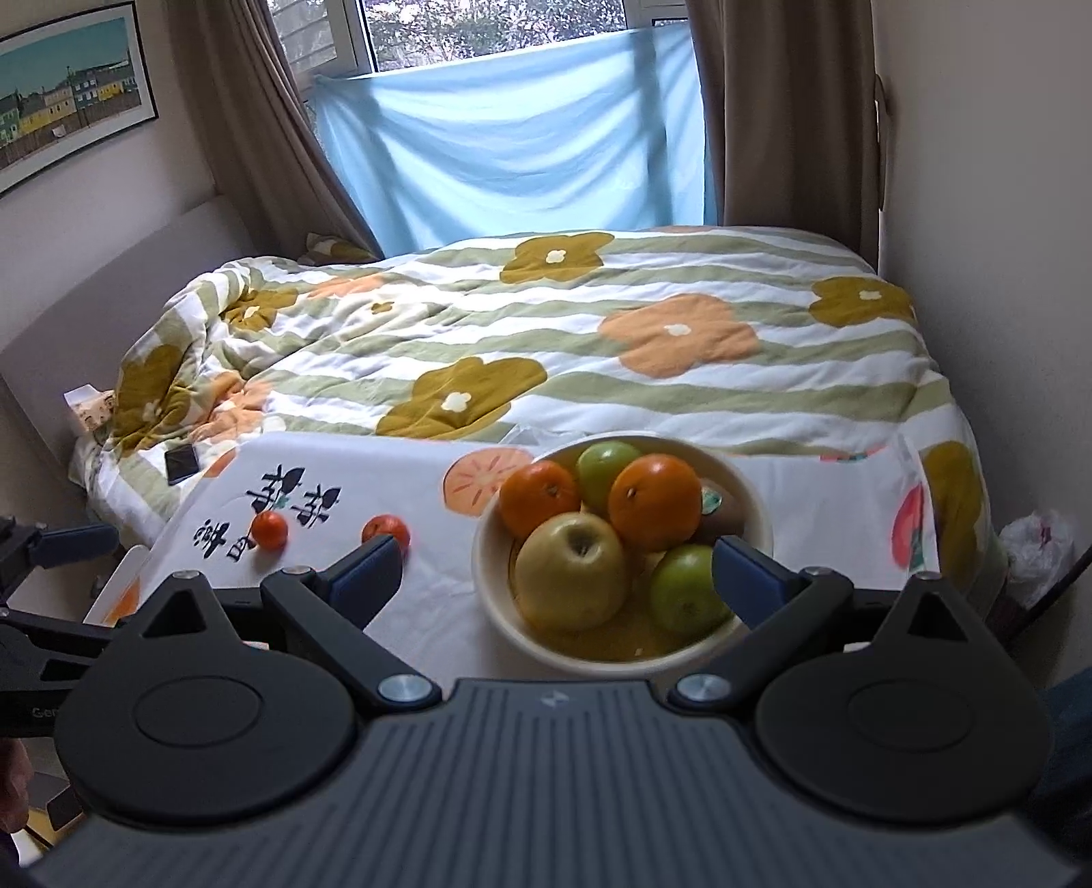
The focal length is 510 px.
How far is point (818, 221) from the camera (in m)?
1.270
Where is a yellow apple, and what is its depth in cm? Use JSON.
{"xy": [571, 570], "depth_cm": 28.4}
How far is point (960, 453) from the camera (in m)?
0.523
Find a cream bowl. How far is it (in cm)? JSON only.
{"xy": [497, 602], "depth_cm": 31.2}
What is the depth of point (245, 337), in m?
1.148
